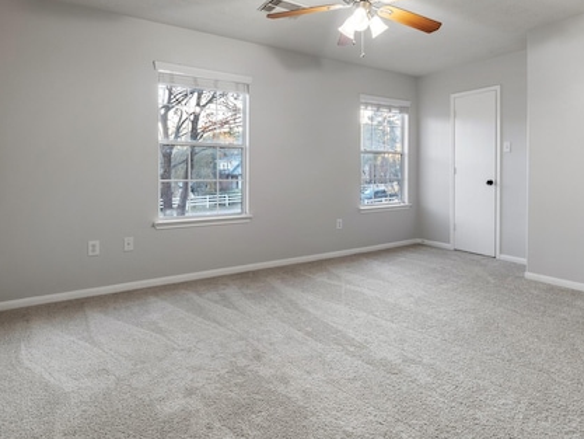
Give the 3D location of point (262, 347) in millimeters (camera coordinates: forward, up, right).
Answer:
(2627, -773, -164)

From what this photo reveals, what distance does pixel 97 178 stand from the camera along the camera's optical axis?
3753 mm

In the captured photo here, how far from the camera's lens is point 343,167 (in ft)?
16.7

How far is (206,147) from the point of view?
4.24 m

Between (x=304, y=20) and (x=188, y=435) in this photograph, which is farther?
(x=304, y=20)

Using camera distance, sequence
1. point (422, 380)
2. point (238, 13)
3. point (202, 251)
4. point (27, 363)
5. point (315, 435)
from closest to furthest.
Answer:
point (315, 435) → point (422, 380) → point (27, 363) → point (238, 13) → point (202, 251)

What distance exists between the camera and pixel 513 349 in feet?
7.80

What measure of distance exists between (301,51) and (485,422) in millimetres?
4019

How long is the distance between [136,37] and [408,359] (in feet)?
11.4

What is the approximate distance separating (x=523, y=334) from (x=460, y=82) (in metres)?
3.59

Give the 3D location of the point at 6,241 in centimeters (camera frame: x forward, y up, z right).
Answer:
(349, -16, -216)

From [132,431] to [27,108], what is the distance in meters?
2.74

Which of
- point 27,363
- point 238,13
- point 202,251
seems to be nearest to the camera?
point 27,363

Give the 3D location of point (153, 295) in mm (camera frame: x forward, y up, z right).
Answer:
(3746, -631, -1155)

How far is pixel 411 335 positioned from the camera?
2.67 meters

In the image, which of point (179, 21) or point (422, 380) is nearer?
point (422, 380)

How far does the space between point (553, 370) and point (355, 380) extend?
1073mm

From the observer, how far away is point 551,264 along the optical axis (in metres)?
3.65

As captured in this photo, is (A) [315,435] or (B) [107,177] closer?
(A) [315,435]

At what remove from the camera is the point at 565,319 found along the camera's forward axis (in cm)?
280

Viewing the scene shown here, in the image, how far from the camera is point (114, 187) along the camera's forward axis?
3.82 m

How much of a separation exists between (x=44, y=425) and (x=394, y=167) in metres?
4.72

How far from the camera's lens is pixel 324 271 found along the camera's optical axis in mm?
4362
